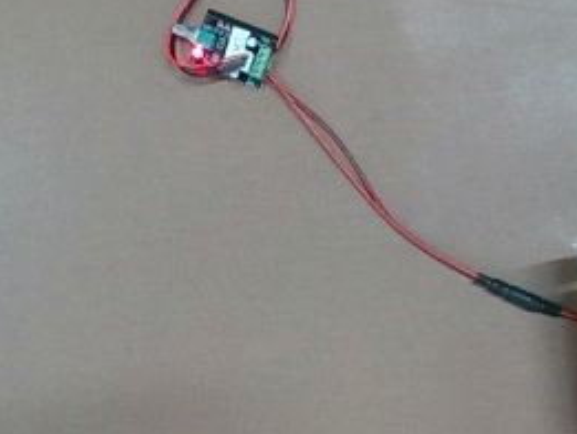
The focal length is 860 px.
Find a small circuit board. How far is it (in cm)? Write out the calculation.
Location: (228, 38)
Endpoints: (196, 33), (270, 63)
Span in the image = sqrt((270 - 196)**2 + (63 - 33)**2) = 80 px
Actual span ~ 5.1 cm
Distance from the camera = focal length * actual span / span in the image = 860 * 5.1 / 80 = 54.8 cm
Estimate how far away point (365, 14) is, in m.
0.548
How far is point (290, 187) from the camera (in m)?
0.567
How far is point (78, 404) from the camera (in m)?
0.596
